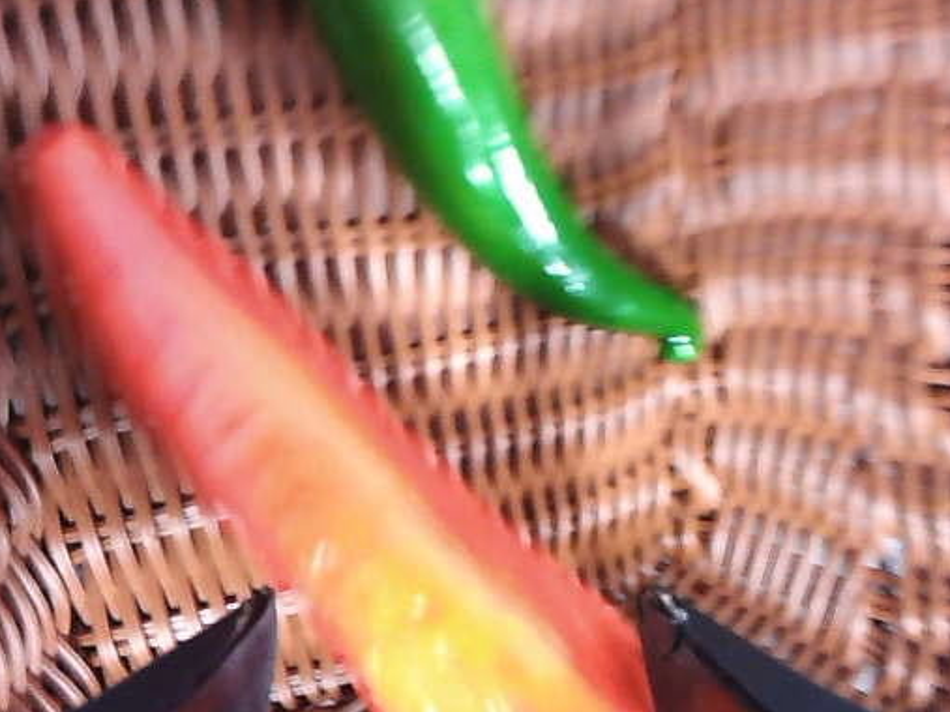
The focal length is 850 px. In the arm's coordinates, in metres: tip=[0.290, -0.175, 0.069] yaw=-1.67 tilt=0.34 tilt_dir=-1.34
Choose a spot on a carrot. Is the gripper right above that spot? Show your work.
Carrot: pixel (355, 557)
Where the gripper would land: (468, 649)
Gap right in the picture ≈ -0.016 m
Gap up in the picture ≈ 0.016 m
Picture right, in the arm's axes = (cos(yaw), sin(yaw)) = (cos(-1.67), sin(-1.67)) = (-0.099, -0.995)
Picture up, in the arm's axes = (-sin(yaw), cos(yaw)) = (0.995, -0.099)
Move = gap right × picture right + gap up × picture up = -0.016 × (-0.099, -0.995) + 0.016 × (0.995, -0.099) = (0.018, 0.014) m
Target = tip + move = (0.290, -0.175) + (0.018, 0.014) = (0.308, -0.161) m
Distance to move = √(0.018² + 0.014²) = 0.023 m
Lined up (within 0.02 m)? 0.023 ≥ 0.02, so no
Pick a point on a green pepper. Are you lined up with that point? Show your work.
Green pepper: pixel (486, 163)
Where the gripper would land: (468, 649)
Gap right in the picture ≈ 0.015 m
Gap up in the picture ≈ 0.070 m
Picture right, in the arm's axes = (cos(yaw), sin(yaw)) = (cos(-1.67), sin(-1.67)) = (-0.099, -0.995)
Picture up, in the arm's axes = (-sin(yaw), cos(yaw)) = (0.995, -0.099)
Move = gap right × picture right + gap up × picture up = 0.015 × (-0.099, -0.995) + 0.070 × (0.995, -0.099) = (0.068, -0.022) m
Target = tip + move = (0.290, -0.175) + (0.068, -0.022) = (0.358, -0.197) m
Distance to move = √(0.068² + (-0.022)²) = 0.071 m
Lined up (within 0.02 m)? 0.071 ≥ 0.02, so no
